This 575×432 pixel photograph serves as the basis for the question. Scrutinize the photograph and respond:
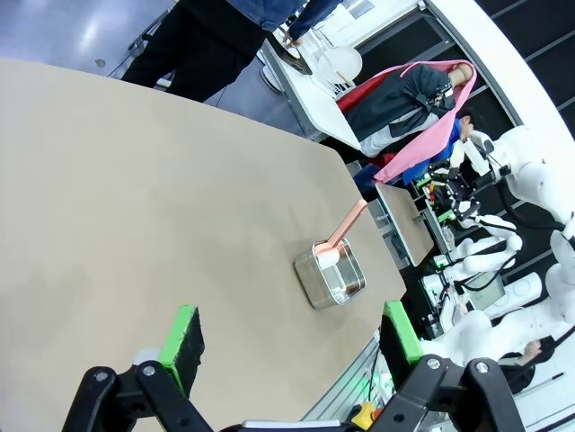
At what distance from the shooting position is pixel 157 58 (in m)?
1.013

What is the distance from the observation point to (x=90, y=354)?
256mm

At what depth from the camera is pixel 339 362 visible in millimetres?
577

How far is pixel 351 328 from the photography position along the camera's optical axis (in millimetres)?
680

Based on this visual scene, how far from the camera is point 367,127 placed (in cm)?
195.2

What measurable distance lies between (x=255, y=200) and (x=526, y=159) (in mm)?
613

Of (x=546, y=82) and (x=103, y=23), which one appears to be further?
(x=546, y=82)

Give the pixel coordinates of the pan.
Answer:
[331,274]

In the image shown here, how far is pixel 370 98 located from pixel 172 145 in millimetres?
1705

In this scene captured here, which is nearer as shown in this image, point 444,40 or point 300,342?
point 300,342

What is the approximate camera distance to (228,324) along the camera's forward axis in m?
0.421

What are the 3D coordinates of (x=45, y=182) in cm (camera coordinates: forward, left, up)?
(29.2, 26.9, 4.3)

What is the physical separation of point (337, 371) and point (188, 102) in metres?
0.588

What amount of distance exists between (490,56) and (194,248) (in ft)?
16.311

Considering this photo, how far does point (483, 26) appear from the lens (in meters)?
3.543

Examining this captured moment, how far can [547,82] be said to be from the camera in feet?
10.245

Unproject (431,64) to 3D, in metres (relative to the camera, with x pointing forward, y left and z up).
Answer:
(1.756, -0.913, 0.986)

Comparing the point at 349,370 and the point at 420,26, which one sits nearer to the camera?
the point at 349,370

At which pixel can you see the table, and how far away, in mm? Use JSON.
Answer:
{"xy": [136, 198], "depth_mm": 393}
